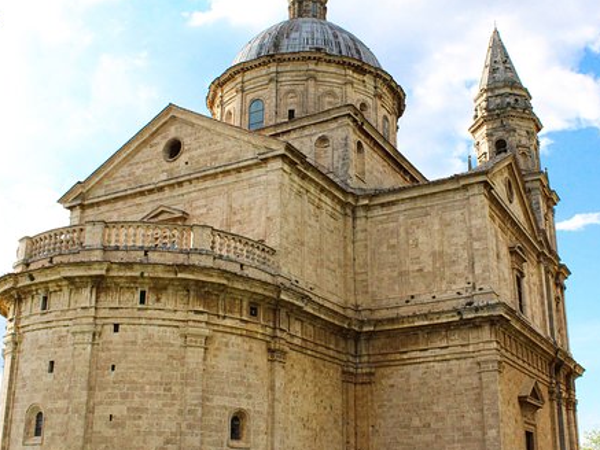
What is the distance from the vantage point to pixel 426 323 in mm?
25222

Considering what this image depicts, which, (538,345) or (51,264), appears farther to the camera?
(538,345)

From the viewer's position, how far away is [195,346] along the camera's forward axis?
20509mm

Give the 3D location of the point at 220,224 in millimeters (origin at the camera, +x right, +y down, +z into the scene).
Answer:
(-2577, -19, 25578)

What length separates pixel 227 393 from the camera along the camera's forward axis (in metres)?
20.8

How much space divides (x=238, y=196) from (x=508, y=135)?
17660 mm

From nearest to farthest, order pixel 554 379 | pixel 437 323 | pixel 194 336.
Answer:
pixel 194 336 → pixel 437 323 → pixel 554 379

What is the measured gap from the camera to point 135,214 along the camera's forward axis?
1101 inches

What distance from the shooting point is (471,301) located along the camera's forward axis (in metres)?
25.0

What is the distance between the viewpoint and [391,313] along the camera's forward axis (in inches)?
1037

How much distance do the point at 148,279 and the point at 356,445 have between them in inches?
374

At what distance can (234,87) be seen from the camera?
3565 centimetres

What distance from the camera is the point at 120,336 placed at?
67.1 ft

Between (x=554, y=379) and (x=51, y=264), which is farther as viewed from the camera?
(x=554, y=379)

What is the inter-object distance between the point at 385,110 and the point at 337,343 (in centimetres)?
1403

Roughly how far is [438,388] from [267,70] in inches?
658

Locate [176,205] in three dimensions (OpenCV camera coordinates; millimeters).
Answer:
(-4227, -679, 27138)

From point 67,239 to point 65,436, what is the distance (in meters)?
5.47

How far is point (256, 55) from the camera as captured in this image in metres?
35.7

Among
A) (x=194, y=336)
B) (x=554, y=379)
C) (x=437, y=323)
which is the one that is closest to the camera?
(x=194, y=336)

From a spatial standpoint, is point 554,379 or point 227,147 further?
point 554,379

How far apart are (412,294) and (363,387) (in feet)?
11.7

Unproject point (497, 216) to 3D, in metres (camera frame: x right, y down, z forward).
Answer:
(7.16, -0.33, 27.83)
